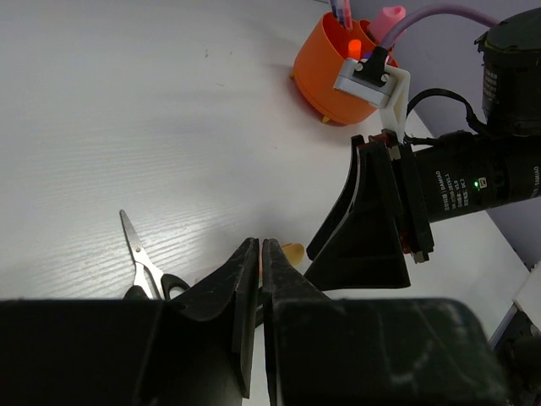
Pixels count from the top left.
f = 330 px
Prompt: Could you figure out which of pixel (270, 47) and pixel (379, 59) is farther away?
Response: Pixel (270, 47).

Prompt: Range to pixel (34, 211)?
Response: 0.242 meters.

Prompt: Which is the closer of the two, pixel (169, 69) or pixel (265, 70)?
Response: Pixel (169, 69).

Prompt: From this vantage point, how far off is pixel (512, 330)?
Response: 0.482 meters.

